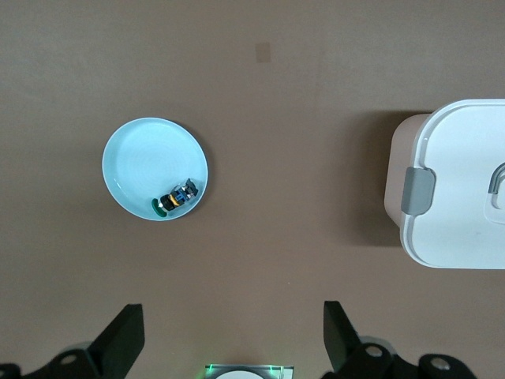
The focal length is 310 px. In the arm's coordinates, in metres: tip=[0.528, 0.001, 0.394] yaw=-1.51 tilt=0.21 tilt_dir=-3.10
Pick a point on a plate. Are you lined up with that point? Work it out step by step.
Plate: at (141, 162)
Where the gripper would land: (249, 161)
Gap right in the image ≈ -0.194 m
Gap up in the image ≈ 0.004 m
Image right, in the arm's axes = (cos(yaw), sin(yaw)) = (cos(-1.51), sin(-1.51)) = (0.061, -0.998)
Image up, in the arm's axes = (-sin(yaw), cos(yaw)) = (0.998, 0.061)
Move = gap right × image right + gap up × image up = -0.194 × (0.061, -0.998) + 0.004 × (0.998, 0.061) = (-0.008, 0.194) m
Goal = tip + move = (0.528, 0.001) + (-0.008, 0.194) = (0.520, 0.195) m
Distance to move = √((-0.008)² + 0.194²) = 0.194 m
Lined up (within 0.02 m)? 0.194 ≥ 0.02, so no
